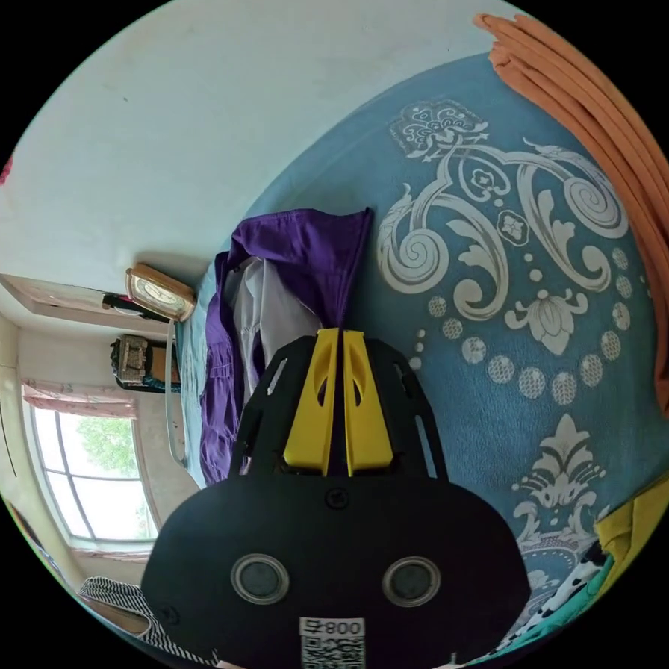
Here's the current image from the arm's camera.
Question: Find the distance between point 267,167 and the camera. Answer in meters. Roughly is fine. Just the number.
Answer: 0.39

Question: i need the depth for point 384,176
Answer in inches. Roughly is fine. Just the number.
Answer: 8

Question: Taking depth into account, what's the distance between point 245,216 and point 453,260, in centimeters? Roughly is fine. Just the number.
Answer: 58

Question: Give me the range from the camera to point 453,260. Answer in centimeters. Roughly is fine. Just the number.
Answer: 15

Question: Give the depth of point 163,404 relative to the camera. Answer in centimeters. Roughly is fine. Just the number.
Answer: 238

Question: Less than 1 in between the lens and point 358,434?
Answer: No.

